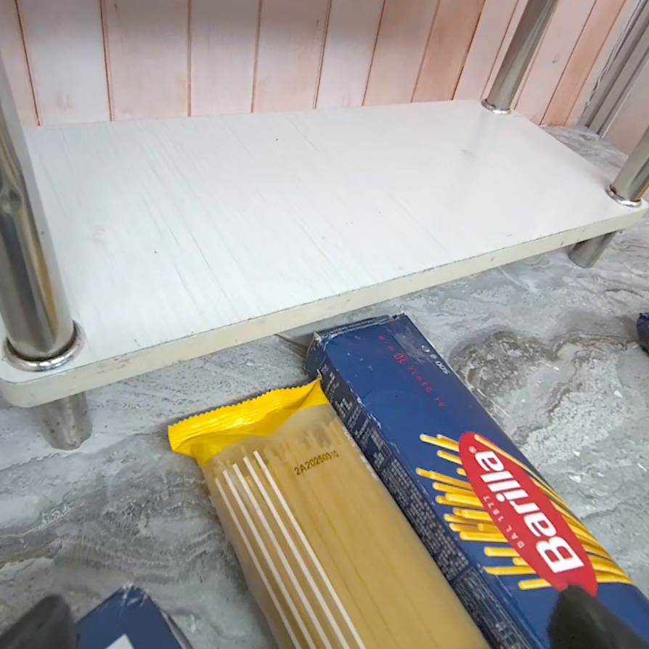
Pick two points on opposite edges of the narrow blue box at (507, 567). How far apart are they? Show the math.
Physical span ≈ 6.6 cm
Opposite edges: (464, 605), (571, 513)
Span in pixels = √((571 - 464)² + (605 - 513)²) = 141 px
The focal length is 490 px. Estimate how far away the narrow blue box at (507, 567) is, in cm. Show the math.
Depth = focal length · physical span / span in pixels = 490 · 6.6 / 141 = 22.9 cm
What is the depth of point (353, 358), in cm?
28.0
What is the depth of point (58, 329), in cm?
19.9
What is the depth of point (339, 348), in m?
0.28
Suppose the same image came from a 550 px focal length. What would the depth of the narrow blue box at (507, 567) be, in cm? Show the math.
Depth = focal length · physical span / span in pixels = 550 · 6.6 / 141 = 25.7 cm
